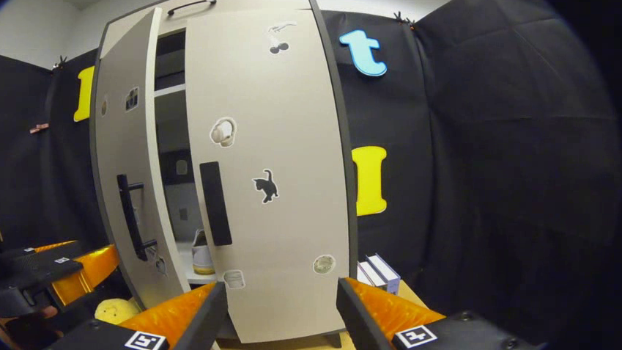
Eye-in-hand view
The estimated depth of the yellow plush toy at (116, 310) from the camera is 46.0 cm.
Along the camera's viewing axis, pixel (460, 150) is 82.0 cm out.
The depth at pixel (217, 119) is 34.9 cm.
Relative to the camera, pixel (332, 88) sits at a depth of 39.5 cm.
Relative to the camera, pixel (416, 125) sits at a depth of 95.7 cm.
Of the pair pixel (346, 85) and pixel (221, 9), the one farther out is pixel (346, 85).
In this image, the depth of pixel (455, 204) is roughly 86.5 cm.
Between the yellow plush toy at (116, 310) and pixel (346, 85), the distance is 131.6 cm.
